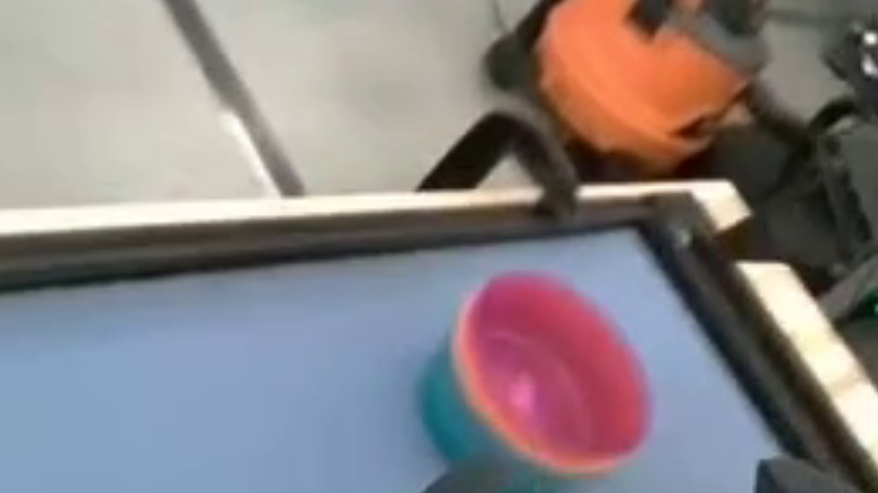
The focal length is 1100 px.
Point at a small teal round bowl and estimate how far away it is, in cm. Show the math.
Pixel: (531, 376)
Endpoints: (451, 332), (627, 457)
Apparent size = √((627 - 451)² + (457 - 332)²) = 216 px
Physical size ≈ 11.9 cm
Distance = focal length × physical size / apparent size = 1100 × 11.9 / 216 = 60.6 cm
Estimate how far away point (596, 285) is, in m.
0.782
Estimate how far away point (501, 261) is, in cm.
72.9
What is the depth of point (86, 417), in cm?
47.3
